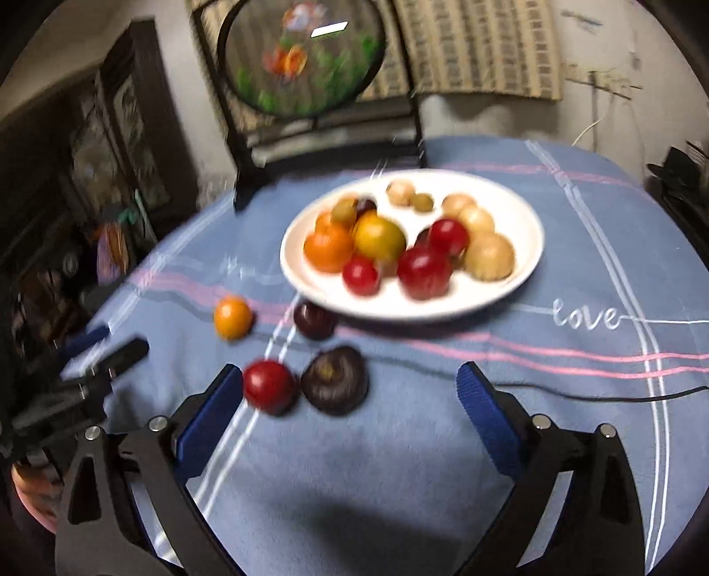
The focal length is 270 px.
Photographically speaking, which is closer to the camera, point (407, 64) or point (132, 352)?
point (132, 352)

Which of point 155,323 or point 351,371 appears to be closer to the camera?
point 351,371

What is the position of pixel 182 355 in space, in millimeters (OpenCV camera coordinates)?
(-164, 64, 223)

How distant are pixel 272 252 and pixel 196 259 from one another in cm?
14.1

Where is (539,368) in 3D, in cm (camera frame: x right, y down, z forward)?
(12.5, 5.3, 14.3)

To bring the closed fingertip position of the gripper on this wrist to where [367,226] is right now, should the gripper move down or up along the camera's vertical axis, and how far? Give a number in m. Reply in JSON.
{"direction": "up", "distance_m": 0.086}

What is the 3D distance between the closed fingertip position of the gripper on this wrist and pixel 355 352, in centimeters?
4.4

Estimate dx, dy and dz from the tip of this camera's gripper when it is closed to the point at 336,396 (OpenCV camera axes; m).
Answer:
(-0.010, 0.028, 0.025)

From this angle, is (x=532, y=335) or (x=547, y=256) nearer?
(x=532, y=335)

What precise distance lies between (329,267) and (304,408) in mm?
123

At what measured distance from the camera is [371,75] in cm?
32.4

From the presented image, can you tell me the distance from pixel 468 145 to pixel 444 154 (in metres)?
0.068

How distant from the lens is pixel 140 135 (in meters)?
1.020

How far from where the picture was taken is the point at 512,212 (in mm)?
241

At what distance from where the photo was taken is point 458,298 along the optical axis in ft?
0.652

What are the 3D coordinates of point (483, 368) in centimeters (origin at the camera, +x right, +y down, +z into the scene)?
(8.7, 5.2, 15.9)

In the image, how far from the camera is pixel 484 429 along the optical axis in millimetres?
80

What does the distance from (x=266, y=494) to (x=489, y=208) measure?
1.084ft

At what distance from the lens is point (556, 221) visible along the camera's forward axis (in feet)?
0.772

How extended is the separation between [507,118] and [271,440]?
3.716 feet

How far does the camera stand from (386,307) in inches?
8.26

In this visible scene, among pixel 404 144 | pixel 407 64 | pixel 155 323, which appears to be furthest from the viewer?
pixel 404 144

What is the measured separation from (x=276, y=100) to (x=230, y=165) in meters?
1.105

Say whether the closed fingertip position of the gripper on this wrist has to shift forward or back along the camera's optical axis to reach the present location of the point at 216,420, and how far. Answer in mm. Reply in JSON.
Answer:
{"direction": "back", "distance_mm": 48}

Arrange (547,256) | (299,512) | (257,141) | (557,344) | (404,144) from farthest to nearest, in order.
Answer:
(257,141), (404,144), (547,256), (557,344), (299,512)

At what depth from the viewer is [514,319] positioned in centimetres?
17.8

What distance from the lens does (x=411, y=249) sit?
0.196 m
